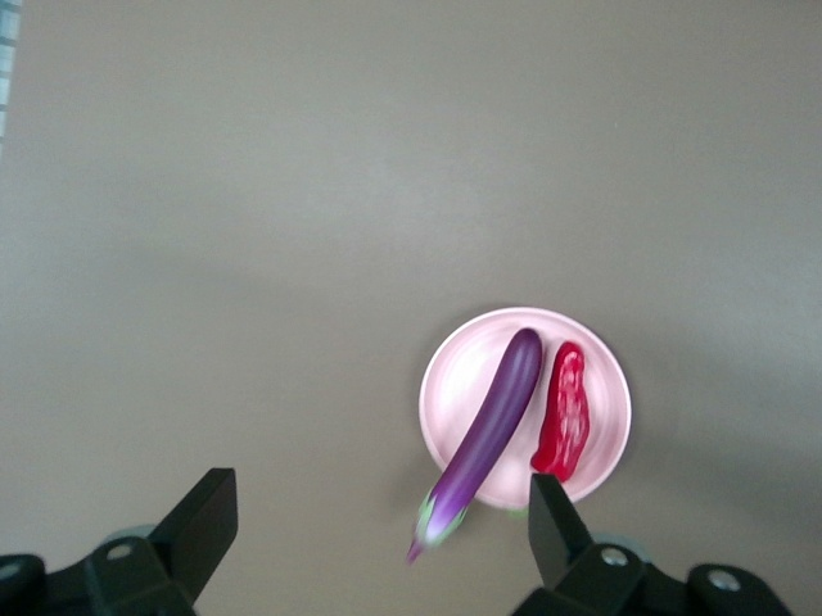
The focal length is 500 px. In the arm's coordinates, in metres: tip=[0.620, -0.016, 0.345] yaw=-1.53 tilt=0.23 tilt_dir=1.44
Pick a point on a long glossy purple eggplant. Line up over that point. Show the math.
Long glossy purple eggplant: pixel (504, 407)
Going straight down, the gripper lands at: (481, 357)
Gap right in the image ≈ 0.024 m
Gap up in the image ≈ -0.038 m
Image right, in the arm's axes = (cos(yaw), sin(yaw)) = (cos(-1.53), sin(-1.53)) = (0.041, -0.999)
Image up, in the arm's axes = (-sin(yaw), cos(yaw)) = (0.999, 0.041)
Move = gap right · image right + gap up · image up = 0.024 · (0.041, -0.999) + (-0.038) · (0.999, 0.041) = (-0.037, -0.026) m
Goal = tip + move = (0.620, -0.016) + (-0.037, -0.026) = (0.583, -0.042) m
Distance to move = √((-0.037)² + (-0.026)²) = 0.045 m
Lined up already (within 0.02 m)? 0.045 ≥ 0.02, so no
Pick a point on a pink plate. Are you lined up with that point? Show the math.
Pink plate: pixel (464, 365)
Going straight down, the gripper lands at: (481, 357)
Gap right in the image ≈ -0.017 m
Gap up in the image ≈ -0.008 m
Image right, in the arm's axes = (cos(yaw), sin(yaw)) = (cos(-1.53), sin(-1.53)) = (0.041, -0.999)
Image up, in the arm's axes = (-sin(yaw), cos(yaw)) = (0.999, 0.041)
Move = gap right · image right + gap up · image up = -0.017 · (0.041, -0.999) + (-0.008) · (0.999, 0.041) = (-0.009, 0.017) m
Goal = tip + move = (0.620, -0.016) + (-0.009, 0.017) = (0.611, 0.001) m
Distance to move = √((-0.009)² + 0.017²) = 0.019 m
Lined up (within 0.02 m)? 0.019 < 0.02, so yes
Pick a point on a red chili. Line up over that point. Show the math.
Red chili: pixel (567, 426)
Going straight down, the gripper lands at: (481, 357)
Gap right in the image ≈ 0.081 m
Gap up in the image ≈ -0.057 m
Image right, in the arm's axes = (cos(yaw), sin(yaw)) = (cos(-1.53), sin(-1.53)) = (0.041, -0.999)
Image up, in the arm's axes = (-sin(yaw), cos(yaw)) = (0.999, 0.041)
Move = gap right · image right + gap up · image up = 0.081 · (0.041, -0.999) + (-0.057) · (0.999, 0.041) = (-0.054, -0.083) m
Goal = tip + move = (0.620, -0.016) + (-0.054, -0.083) = (0.566, -0.099) m
Distance to move = √((-0.054)² + (-0.083)²) = 0.099 m
Lined up already (within 0.02 m)? 0.099 ≥ 0.02, so no
